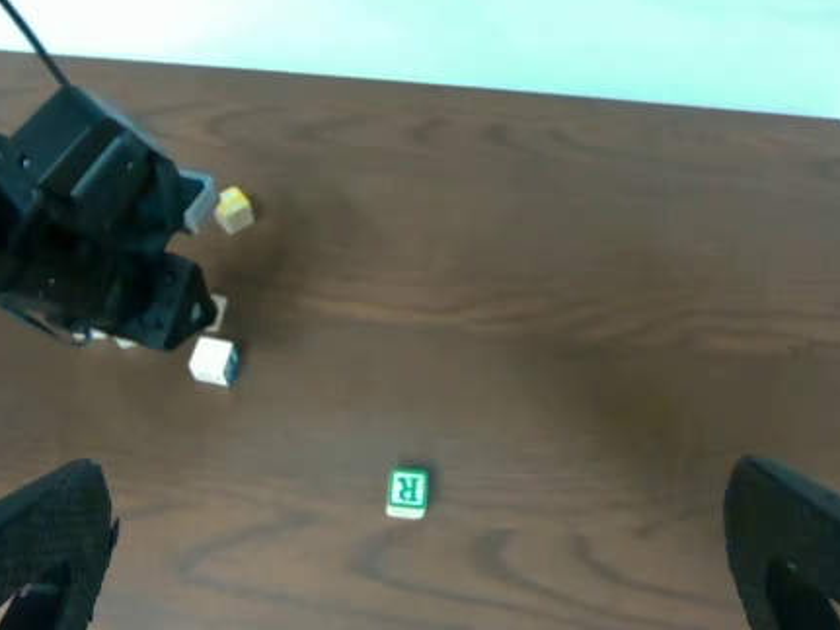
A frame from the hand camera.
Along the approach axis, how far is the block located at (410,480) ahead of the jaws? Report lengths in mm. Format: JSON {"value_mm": 311}
